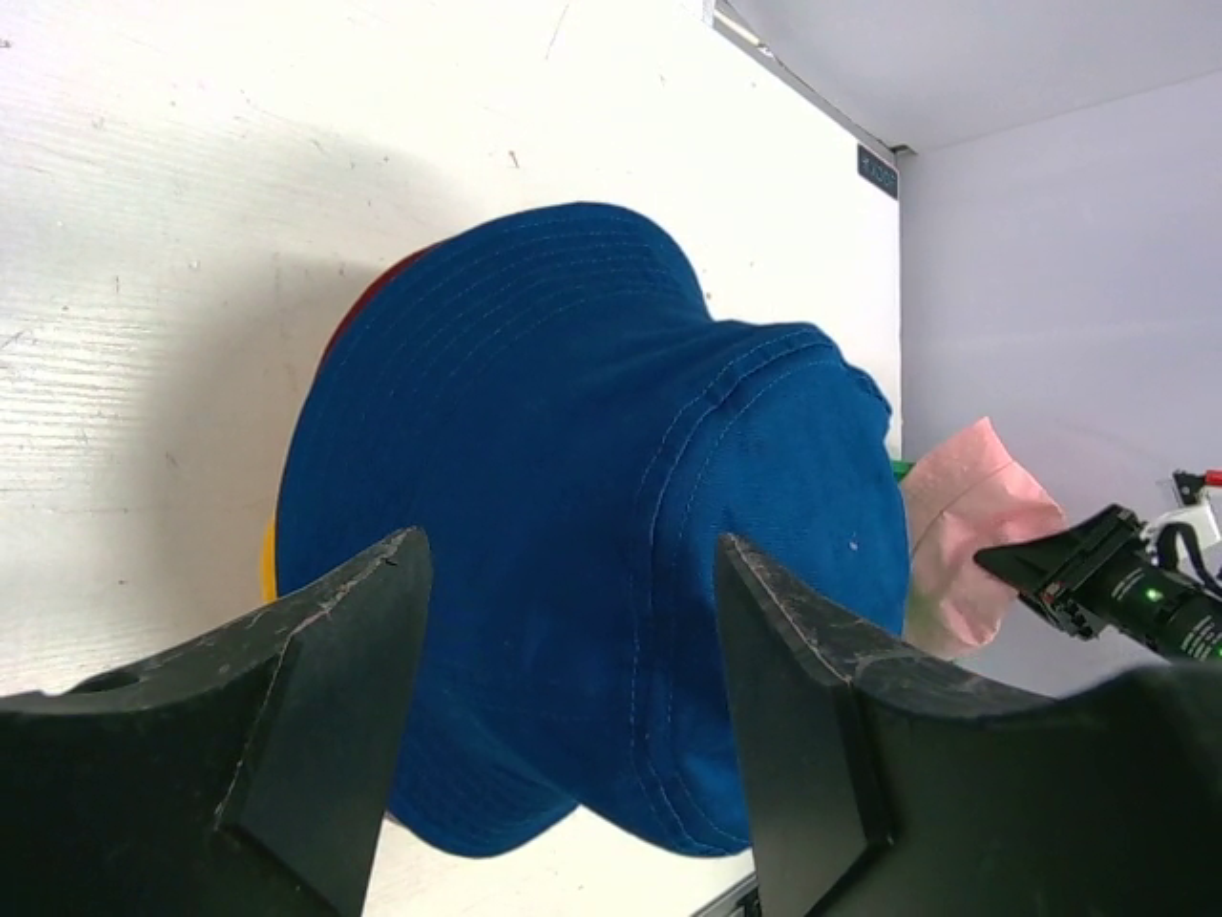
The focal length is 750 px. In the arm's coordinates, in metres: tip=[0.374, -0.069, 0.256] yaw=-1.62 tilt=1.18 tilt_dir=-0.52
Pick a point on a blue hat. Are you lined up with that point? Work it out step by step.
Blue hat: pixel (537, 400)
Where the gripper would land if lowered straight down: (284, 541)
Offset right in the picture ≈ 0.037 m
Offset up in the picture ≈ 0.041 m
Picture right, in the arm's axes = (cos(yaw), sin(yaw)) = (cos(-1.62), sin(-1.62)) = (-0.049, -0.999)
Picture up, in the arm's axes = (-sin(yaw), cos(yaw)) = (0.999, -0.049)
Move = offset right · picture right + offset up · picture up = 0.037 · (-0.049, -0.999) + 0.041 · (0.999, -0.049) = (0.039, -0.039) m
New position = tip + move = (0.374, -0.069) + (0.039, -0.039) = (0.413, -0.108) m
Distance to move = √(0.039² + (-0.039)²) = 0.055 m
Lined up (within 0.02 m)? 0.055 ≥ 0.02, so no
